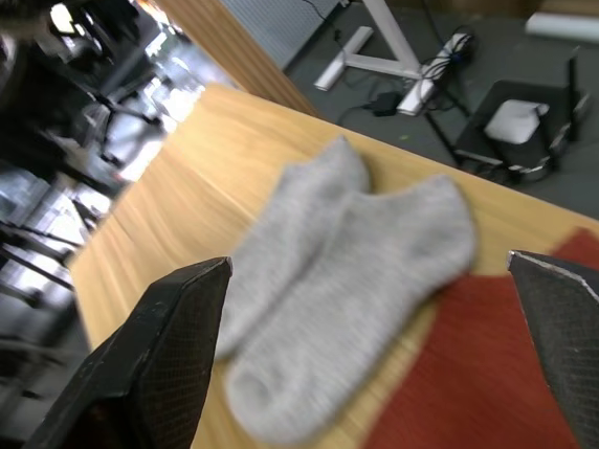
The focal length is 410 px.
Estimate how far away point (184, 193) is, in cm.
45.5
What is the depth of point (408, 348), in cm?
22.1
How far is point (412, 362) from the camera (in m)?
0.21
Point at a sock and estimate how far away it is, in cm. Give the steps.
Position in the image: (396, 246)
Edge pixels: (239, 421), (453, 183)
Size in the image = √((453 − 239)² + (421 − 183)²) = 320 px
Physical size ≈ 19.4 cm
Distance from the camera = focal length × physical size ÷ size in the image = 410 × 19.4 ÷ 320 = 24.9 cm
